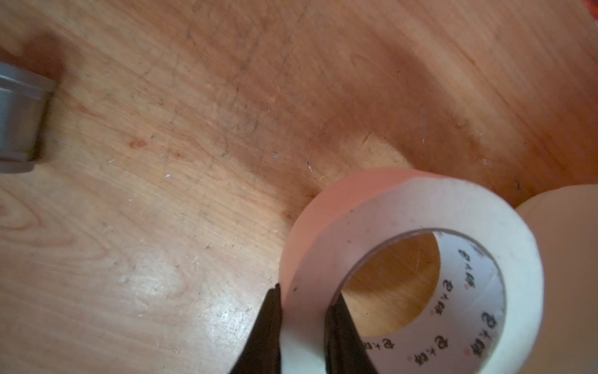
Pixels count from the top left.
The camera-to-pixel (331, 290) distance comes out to 2.8 inches.
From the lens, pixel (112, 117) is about 4.6 inches away.
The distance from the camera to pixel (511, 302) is 3.3 inches.
